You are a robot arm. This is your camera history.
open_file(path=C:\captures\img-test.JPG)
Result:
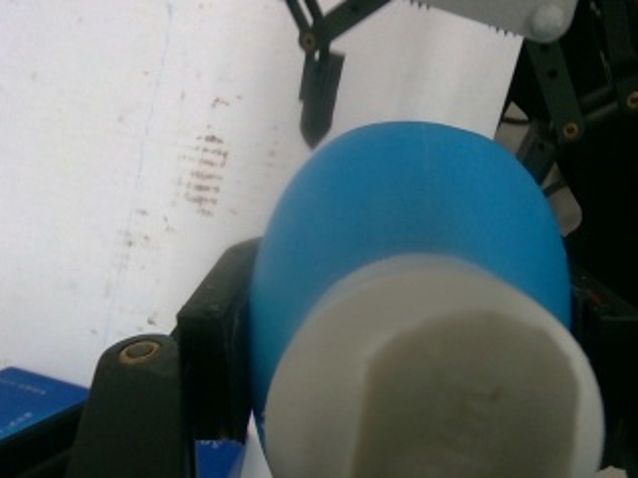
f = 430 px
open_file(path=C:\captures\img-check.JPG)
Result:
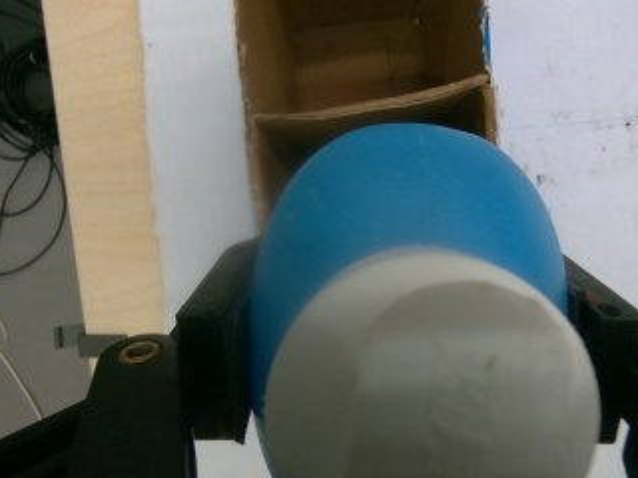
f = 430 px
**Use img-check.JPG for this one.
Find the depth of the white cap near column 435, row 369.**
Depth: 5.3 cm.

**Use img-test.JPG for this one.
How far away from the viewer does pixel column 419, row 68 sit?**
I'd estimate 37.3 cm.

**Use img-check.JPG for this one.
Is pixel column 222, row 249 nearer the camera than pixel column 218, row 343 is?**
No

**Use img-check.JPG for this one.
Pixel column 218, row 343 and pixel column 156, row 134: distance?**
About 32.7 cm apart.

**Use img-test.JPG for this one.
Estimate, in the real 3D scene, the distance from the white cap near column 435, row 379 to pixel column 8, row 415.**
Around 43.0 cm, point to point.

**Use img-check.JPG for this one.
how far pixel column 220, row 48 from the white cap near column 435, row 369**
About 35.2 cm apart.

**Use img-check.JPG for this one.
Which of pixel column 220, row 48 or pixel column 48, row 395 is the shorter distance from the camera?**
It looks like pixel column 220, row 48 is nearer.

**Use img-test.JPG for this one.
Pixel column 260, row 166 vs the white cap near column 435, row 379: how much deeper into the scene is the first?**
It's 34.0 cm farther away.

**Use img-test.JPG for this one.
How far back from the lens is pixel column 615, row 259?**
Close to 41.3 cm.

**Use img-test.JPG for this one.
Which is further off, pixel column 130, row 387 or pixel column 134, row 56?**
Looks like pixel column 134, row 56.

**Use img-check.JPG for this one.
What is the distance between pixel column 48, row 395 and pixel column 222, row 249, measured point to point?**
Estimated: 107.3 cm.

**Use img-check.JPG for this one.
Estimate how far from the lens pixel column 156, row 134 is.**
About 36.3 cm.

